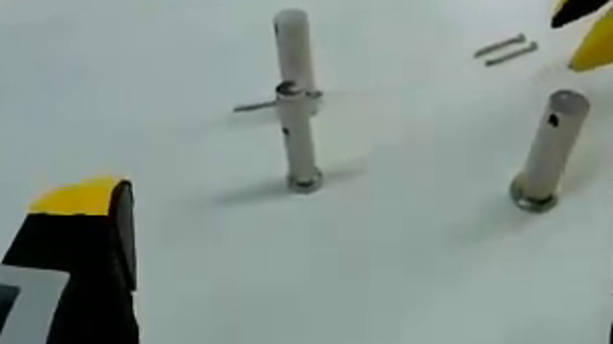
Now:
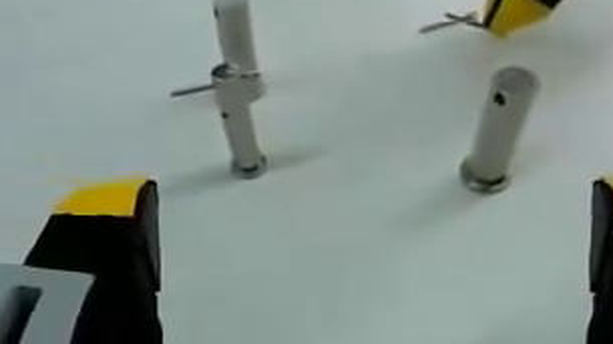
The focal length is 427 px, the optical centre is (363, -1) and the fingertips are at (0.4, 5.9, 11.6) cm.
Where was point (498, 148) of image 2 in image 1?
[549, 168]
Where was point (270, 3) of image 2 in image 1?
[325, 20]
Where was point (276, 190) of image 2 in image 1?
[329, 204]
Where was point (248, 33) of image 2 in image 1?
[306, 50]
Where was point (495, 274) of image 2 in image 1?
[540, 289]
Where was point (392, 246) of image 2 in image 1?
[443, 261]
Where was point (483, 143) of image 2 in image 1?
[535, 163]
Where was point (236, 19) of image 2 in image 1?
[295, 36]
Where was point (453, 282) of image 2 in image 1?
[500, 297]
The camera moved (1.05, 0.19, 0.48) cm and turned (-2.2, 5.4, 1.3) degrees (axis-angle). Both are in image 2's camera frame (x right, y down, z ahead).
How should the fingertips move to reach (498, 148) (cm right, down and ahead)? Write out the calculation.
Same point in image 1: (549, 168)
Lens distortion: too large to triangulate
Depth by eye: about 17.8 cm
Right of the camera: about 6.1 cm
Down from the camera: about 6.7 cm
Offset = (right, down, depth) - fingertips = (6.1, 6.7, 17.8) - (0.4, 5.9, 11.6) = (5.7, 0.8, 6.2) cm
Between the fingers? no
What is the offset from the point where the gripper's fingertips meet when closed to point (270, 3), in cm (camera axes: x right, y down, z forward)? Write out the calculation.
Same point in image 1: (325, 20)
Lens distortion: too large to triangulate
Depth by eye: about 35.0 cm
Right of the camera: about -7.8 cm
Down from the camera: about 0.3 cm
Offset = (right, down, depth) - fingertips = (-7.8, 0.3, 35.0) - (0.4, 5.9, 11.6) = (-8.2, -5.6, 23.4) cm
Between the fingers? no
